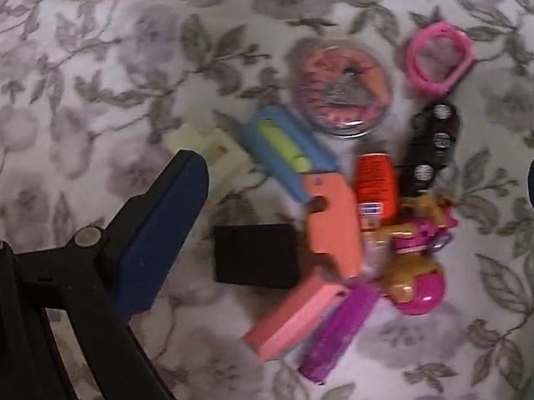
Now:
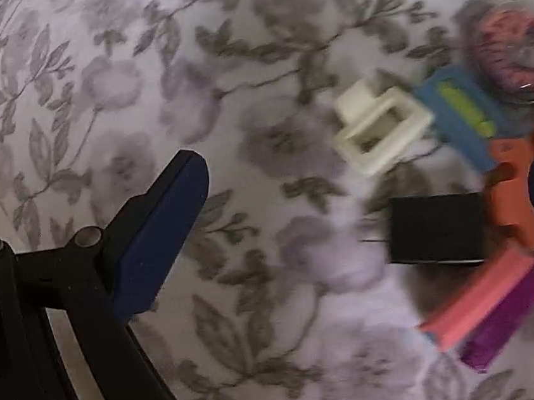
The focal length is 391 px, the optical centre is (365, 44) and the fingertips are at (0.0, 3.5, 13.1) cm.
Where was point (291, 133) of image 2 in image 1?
[144, 169]
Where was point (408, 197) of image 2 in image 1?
[238, 225]
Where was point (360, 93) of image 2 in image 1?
[192, 134]
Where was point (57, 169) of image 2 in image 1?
out of view
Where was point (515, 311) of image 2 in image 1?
[343, 330]
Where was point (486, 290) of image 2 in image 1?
[297, 311]
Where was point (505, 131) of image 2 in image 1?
[319, 166]
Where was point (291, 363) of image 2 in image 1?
[162, 365]
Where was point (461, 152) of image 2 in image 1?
[283, 185]
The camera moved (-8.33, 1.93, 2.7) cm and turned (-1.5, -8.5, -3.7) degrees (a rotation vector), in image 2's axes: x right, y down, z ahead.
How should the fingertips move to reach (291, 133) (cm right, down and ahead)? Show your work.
In image 1: (144, 169)
Lens distortion: too large to triangulate
Depth by eye ≈ 24.4 cm
Right of the camera ≈ -4.8 cm
Down from the camera ≈ 5.7 cm
Offset = (right, down, depth) − fingertips = (-4.8, 5.7, 24.4) − (0.0, 3.5, 13.1) = (-4.8, 2.2, 11.3) cm
Would closing now pinch that exact spot? no
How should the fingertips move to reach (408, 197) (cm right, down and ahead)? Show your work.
In image 1: (238, 225)
Lens distortion: too large to triangulate
Depth by eye ≈ 20.0 cm
Right of the camera ≈ 2.4 cm
Down from the camera ≈ 8.3 cm
Offset = (right, down, depth) − fingertips = (2.4, 8.3, 20.0) − (0.0, 3.5, 13.1) = (2.4, 4.8, 6.9) cm
Would closing now pinch that exact spot? no
